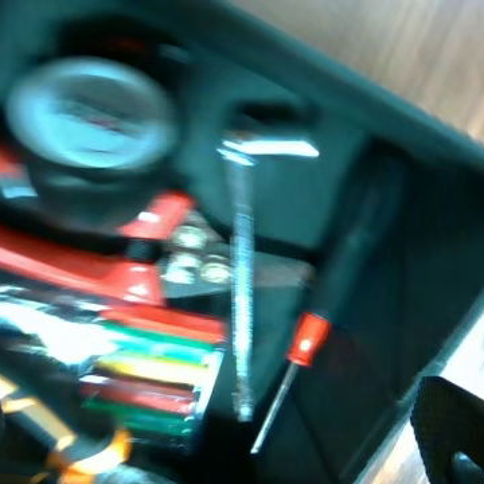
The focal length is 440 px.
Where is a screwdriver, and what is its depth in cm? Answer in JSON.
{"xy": [373, 203], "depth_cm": 18.1}
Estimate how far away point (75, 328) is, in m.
0.191
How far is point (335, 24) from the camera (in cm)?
16.4
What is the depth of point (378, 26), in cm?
16.6
